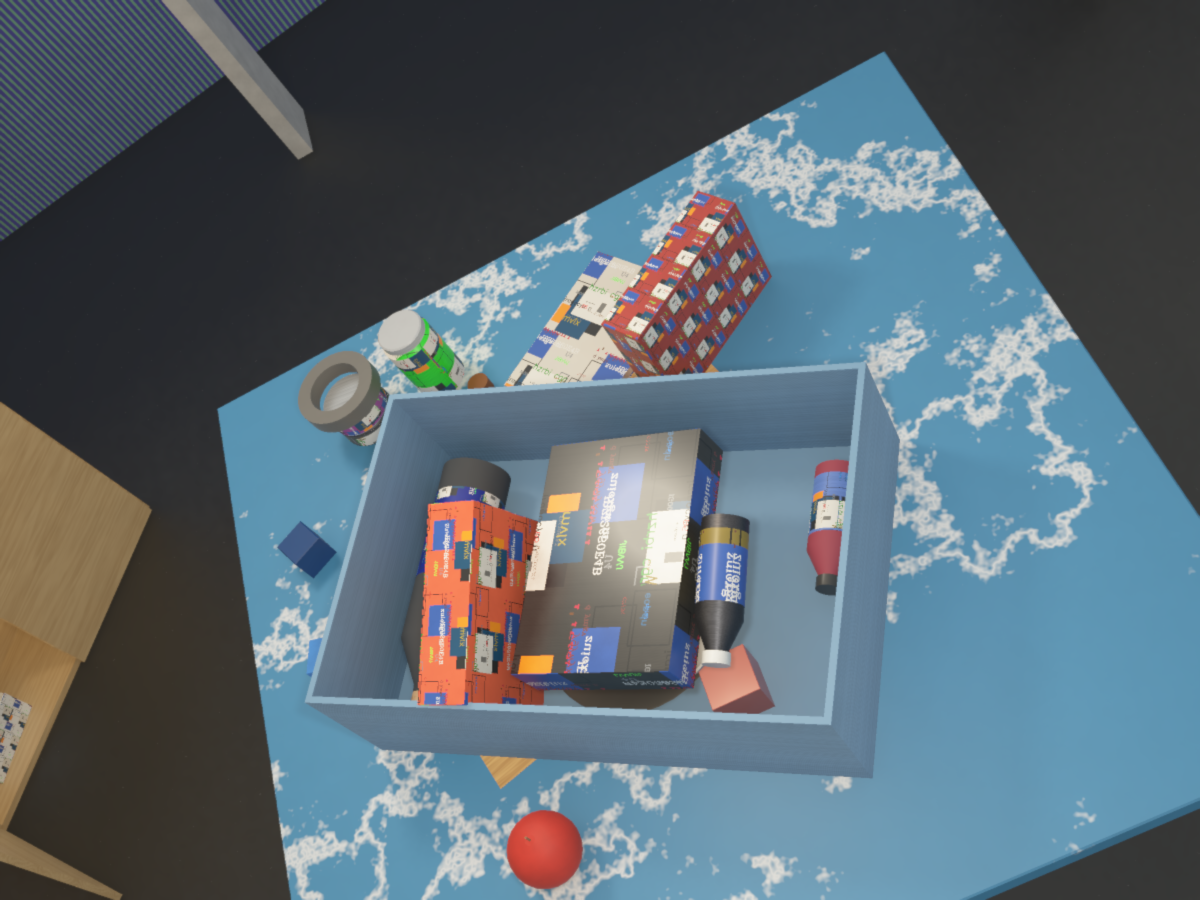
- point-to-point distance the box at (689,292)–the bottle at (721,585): 0.4 m
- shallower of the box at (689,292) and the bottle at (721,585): the bottle
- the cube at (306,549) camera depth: 1.8 m
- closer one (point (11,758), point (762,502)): point (762,502)
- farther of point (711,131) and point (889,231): point (711,131)
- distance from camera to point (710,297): 1.7 m
